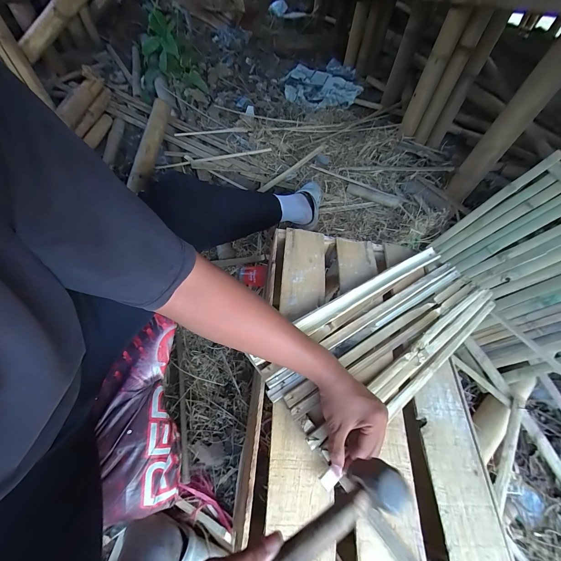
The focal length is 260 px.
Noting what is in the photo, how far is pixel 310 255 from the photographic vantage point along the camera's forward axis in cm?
57.8

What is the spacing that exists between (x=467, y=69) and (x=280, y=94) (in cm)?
92.9

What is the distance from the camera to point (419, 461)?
18.62 inches

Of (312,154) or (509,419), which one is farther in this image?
(312,154)

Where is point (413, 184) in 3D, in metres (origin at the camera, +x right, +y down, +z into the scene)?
(0.583, -0.420, 1.143)

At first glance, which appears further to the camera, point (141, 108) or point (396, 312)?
point (141, 108)

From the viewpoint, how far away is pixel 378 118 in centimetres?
145.1

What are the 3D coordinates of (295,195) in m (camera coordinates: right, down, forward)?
(0.053, -0.296, 0.915)

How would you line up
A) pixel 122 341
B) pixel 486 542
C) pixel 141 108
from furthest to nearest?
pixel 141 108 → pixel 122 341 → pixel 486 542

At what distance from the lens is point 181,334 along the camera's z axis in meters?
0.775

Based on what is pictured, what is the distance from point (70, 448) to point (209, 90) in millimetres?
1641

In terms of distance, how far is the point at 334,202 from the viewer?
111.7cm

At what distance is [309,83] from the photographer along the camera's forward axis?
1632mm

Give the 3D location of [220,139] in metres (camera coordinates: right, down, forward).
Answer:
(-0.276, -0.650, 1.205)

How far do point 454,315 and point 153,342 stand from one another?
0.620m

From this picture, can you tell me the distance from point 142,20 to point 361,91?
1.474m

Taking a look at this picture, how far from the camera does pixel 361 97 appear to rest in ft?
5.196

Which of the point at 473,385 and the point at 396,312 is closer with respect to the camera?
the point at 396,312

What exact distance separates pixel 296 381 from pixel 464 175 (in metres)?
1.153

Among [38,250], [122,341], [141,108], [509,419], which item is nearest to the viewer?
[38,250]

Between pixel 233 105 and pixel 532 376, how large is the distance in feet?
5.555

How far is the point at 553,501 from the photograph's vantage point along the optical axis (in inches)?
25.65

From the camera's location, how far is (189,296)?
1.035 ft
